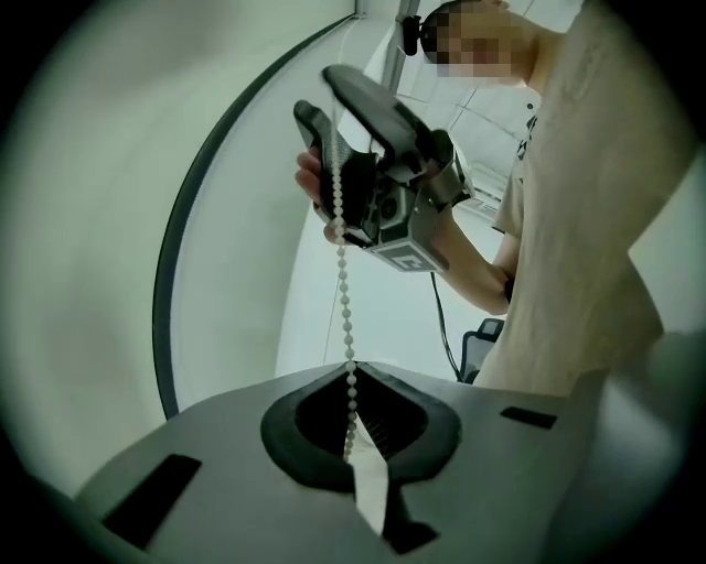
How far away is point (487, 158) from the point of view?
4.330 feet

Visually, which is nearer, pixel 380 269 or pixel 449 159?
pixel 449 159

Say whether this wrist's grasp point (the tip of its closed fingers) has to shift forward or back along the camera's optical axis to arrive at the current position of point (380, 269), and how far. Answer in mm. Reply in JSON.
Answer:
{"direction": "forward", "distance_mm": 1634}

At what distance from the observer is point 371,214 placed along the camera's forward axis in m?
0.135

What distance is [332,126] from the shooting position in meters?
0.100

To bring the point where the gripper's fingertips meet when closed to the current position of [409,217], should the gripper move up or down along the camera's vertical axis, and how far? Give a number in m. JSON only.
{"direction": "up", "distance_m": 0.099}

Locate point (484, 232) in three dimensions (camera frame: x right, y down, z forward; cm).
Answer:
(183.1, -66.7, 194.4)

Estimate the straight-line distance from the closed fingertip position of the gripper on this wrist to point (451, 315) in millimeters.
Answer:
1990

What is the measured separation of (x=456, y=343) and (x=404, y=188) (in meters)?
2.086

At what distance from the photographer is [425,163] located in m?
0.110

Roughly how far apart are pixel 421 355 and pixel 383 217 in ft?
6.428

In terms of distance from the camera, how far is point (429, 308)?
5.745 ft

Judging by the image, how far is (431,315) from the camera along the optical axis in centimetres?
174.4

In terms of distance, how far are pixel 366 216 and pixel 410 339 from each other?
72.26 inches

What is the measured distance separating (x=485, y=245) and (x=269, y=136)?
2.617 metres

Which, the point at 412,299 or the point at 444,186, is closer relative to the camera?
the point at 444,186

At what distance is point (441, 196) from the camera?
4.65 inches

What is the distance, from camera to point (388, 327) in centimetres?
171.0

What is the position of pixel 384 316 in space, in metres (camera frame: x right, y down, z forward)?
(0.319, 0.383, 1.713)

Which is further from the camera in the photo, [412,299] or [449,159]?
[412,299]

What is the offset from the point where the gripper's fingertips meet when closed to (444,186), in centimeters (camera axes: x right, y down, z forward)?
(6.3, -12.8, 0.3)

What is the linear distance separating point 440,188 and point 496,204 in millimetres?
2393

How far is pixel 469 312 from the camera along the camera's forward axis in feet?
5.679

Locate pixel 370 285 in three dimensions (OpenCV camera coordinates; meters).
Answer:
(0.166, 0.057, 1.720)
